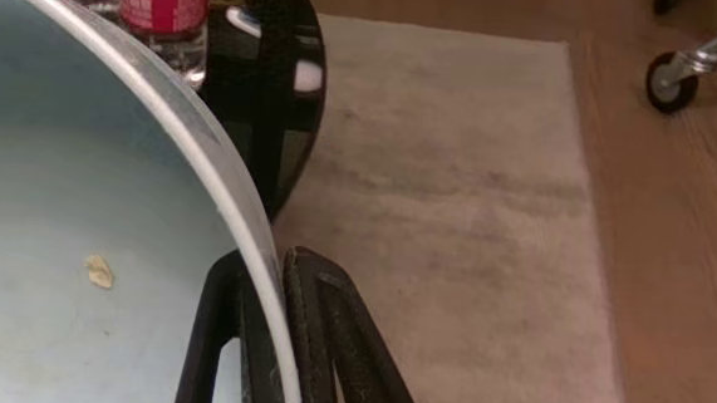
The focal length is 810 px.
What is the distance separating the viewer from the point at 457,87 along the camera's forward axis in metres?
1.563

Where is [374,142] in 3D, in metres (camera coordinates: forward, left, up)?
(1.395, -0.021, 0.095)

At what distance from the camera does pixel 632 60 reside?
1728 mm

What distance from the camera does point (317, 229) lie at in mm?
1204

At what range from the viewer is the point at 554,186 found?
137.6 centimetres

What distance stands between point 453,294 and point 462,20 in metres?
0.790

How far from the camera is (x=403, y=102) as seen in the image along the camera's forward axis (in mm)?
1501

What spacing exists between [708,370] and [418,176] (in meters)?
0.493

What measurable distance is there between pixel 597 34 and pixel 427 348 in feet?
3.181

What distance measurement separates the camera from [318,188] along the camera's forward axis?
4.189 feet

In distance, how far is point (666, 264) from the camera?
128.0 centimetres

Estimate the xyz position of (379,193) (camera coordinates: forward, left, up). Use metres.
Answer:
(1.292, -0.028, 0.009)

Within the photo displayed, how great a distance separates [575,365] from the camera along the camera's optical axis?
1.090 metres

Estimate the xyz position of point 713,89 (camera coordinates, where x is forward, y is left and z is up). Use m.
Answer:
(1.686, -0.651, 0.200)

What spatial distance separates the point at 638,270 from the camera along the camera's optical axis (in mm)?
1259

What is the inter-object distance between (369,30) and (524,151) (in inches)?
16.99

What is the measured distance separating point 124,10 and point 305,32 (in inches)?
8.11
